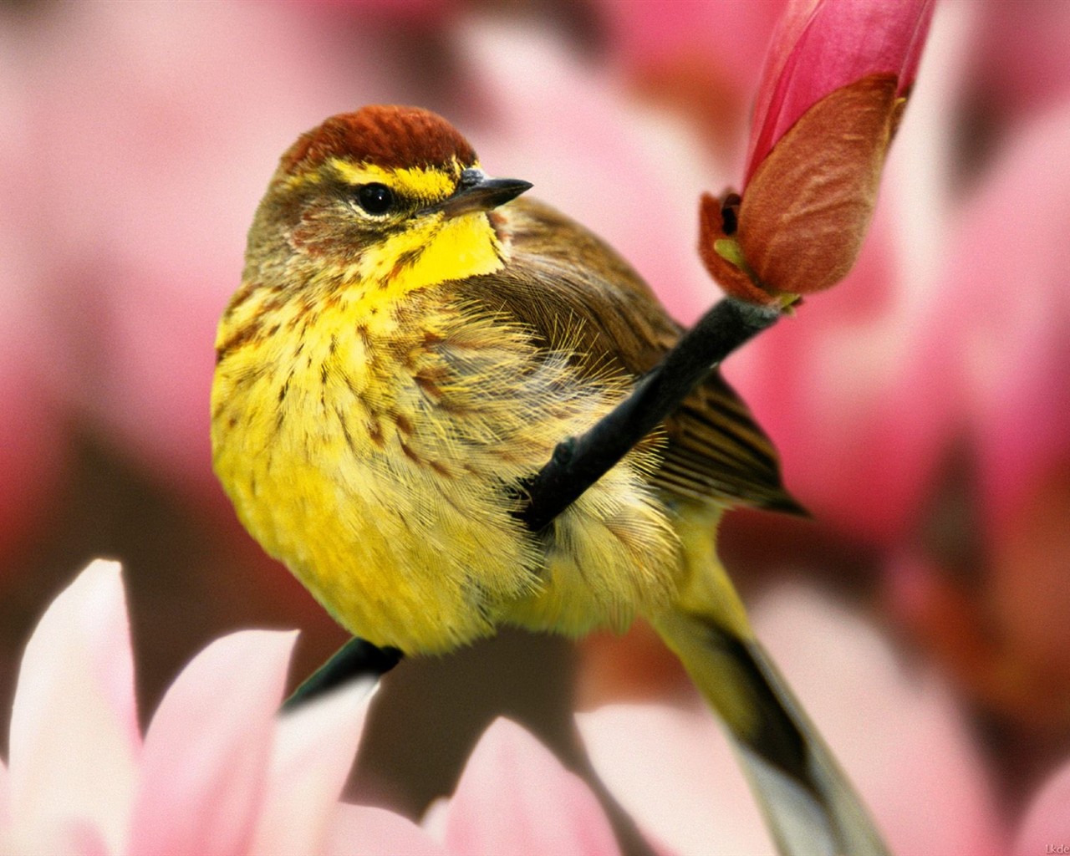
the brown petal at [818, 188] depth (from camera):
7.0 inches
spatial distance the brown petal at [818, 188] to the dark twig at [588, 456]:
1.8 inches
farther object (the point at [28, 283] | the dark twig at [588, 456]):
The point at [28, 283]
